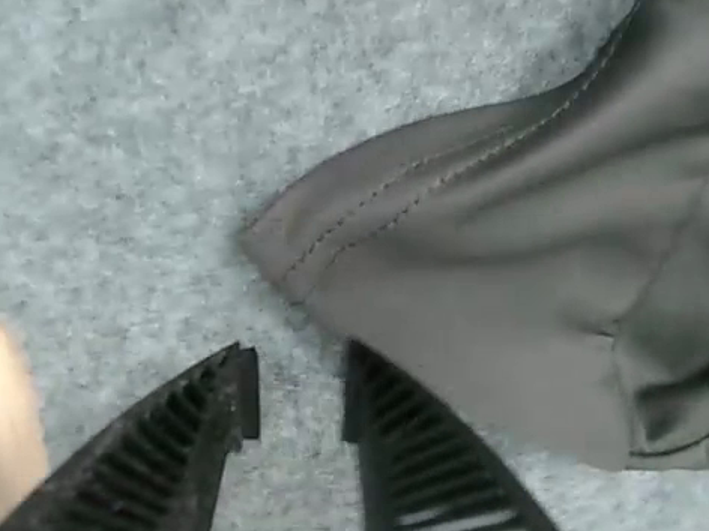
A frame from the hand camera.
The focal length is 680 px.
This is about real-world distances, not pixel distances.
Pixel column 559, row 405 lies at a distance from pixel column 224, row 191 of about 3.7 in.
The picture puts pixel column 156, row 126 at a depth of 4.7 in.
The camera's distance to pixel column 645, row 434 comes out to 6.7 in.
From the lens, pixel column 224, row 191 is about 5.0 in away.
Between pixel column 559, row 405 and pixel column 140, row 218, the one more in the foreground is pixel column 140, row 218.
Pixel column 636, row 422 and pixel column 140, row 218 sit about 5.0 in from each other.
